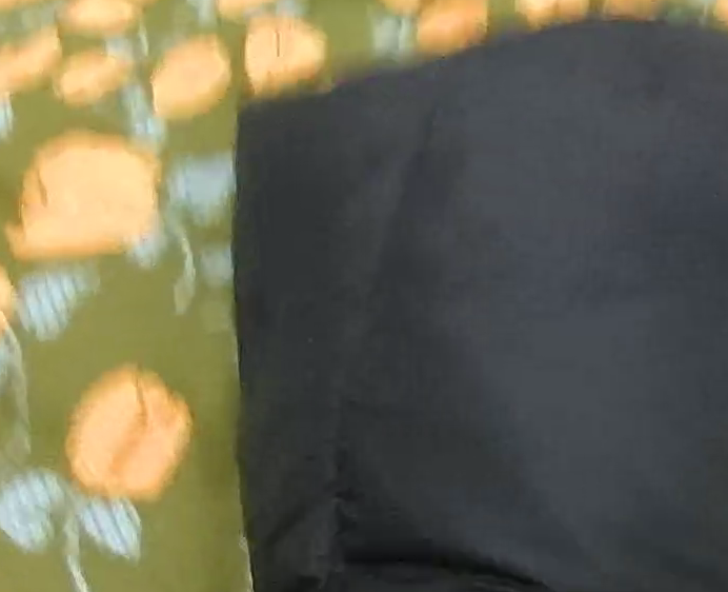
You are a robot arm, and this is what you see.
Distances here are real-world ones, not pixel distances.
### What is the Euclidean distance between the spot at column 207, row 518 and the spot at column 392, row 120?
It's about 10.9 cm.

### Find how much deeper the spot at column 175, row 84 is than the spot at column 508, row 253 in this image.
Approximately 7.5 cm.

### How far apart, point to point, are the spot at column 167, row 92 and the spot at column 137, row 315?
About 9.5 cm.

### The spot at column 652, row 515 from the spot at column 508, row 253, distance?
About 6.5 cm.

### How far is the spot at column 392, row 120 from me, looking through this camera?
Around 16.8 cm.

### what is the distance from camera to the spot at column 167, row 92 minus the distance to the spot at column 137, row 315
The spot at column 167, row 92 is farther by 5.6 cm.

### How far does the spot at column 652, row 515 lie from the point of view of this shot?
Somewhere near 9.9 cm.

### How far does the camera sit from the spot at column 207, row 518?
Depth: 12.6 cm.

